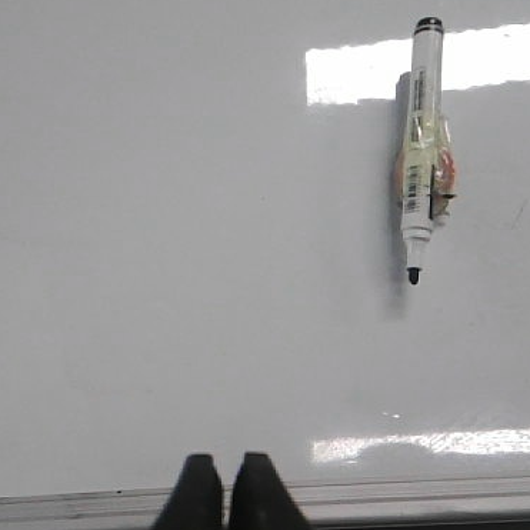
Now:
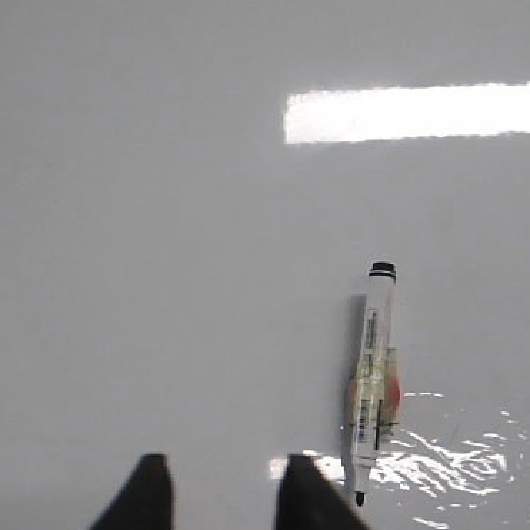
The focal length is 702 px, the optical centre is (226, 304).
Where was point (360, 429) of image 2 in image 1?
[411, 198]
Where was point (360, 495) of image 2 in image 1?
[414, 271]
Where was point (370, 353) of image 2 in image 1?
[419, 115]
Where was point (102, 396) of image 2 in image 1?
[114, 194]
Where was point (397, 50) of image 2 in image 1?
out of view
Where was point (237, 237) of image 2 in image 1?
[259, 22]
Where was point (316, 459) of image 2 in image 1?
[360, 247]
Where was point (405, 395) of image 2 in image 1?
[460, 175]
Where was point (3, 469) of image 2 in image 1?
[8, 273]
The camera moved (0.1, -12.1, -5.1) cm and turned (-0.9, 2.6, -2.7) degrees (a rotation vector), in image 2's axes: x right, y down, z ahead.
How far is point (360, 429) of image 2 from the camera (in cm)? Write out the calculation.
In image 1: (411, 198)
Lens distortion: small
Without the rotation = (411, 198) rotated by (0.9, -2.6, 2.7) degrees = (383, 196)
Disparity in y = 196 − 429 = -233 px
Pixels from centre = 196 − 304 = -108 px
Depth = (focal length × move down − pixels from centre × move ahead) / disparity = (702 × (-12.1) − (-108) × (-5.1)) / (-233) = (-8494.2 − 550.8) / (-233) = -9045 / (-233) = 38.8 cm
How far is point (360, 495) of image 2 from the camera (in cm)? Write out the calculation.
In image 1: (414, 271)
Lens distortion: small
Without the rotation = (414, 271) rotated by (0.9, -2.6, 2.7) degrees = (382, 268)
Disparity in y = 268 − 495 = -227 px
Pixels from centre = 268 − 304 = -36 px
Depth = (focal length × move down − pixels from centre × move ahead) / disparity = (702 × (-12.1) − (-36) × (-5.1)) / (-227) = (-8494.2 − 183.6) / (-227) = -8677.8 / (-227) = 38.2 cm
